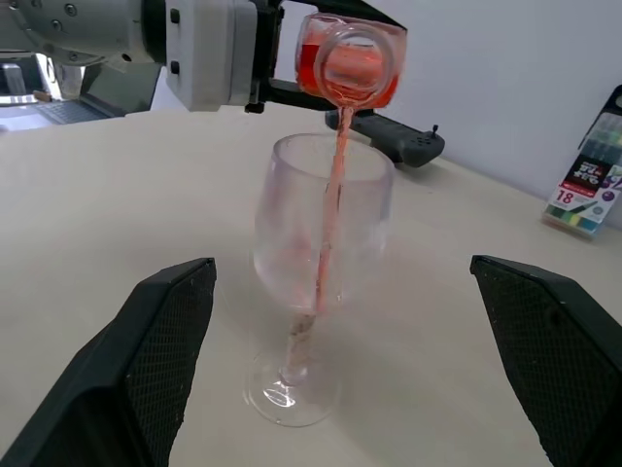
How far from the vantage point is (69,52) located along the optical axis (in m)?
0.227

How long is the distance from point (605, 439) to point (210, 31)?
0.661ft

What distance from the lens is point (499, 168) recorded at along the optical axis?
0.641 meters

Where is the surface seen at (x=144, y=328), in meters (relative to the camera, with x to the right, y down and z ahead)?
(-0.027, 0.016, 0.064)

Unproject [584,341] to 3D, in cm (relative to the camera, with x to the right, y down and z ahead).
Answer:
(4.6, 1.8, 6.3)

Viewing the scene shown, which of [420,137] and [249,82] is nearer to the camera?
[249,82]

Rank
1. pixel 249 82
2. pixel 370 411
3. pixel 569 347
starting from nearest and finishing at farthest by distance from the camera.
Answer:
pixel 569 347 → pixel 249 82 → pixel 370 411

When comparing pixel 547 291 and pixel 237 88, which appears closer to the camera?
pixel 547 291

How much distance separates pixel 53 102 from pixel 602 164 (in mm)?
1333

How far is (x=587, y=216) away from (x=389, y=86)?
45.0 cm

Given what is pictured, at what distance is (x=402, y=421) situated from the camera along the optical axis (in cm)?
25.4

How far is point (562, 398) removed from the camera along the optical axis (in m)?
0.068

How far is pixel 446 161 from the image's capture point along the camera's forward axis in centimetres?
68.6

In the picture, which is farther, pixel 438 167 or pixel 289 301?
pixel 438 167

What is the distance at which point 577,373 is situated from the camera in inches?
2.53

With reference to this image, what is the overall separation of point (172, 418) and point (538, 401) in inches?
2.82

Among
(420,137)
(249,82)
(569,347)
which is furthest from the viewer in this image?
(420,137)

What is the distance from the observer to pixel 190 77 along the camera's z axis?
19.3cm

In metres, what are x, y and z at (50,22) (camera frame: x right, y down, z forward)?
(-0.142, -0.117, 0.209)

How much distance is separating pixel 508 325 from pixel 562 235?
1.703 ft

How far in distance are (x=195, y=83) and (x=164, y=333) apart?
0.160 metres

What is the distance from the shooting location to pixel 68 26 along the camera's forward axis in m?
0.211

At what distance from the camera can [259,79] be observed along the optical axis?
0.209 metres
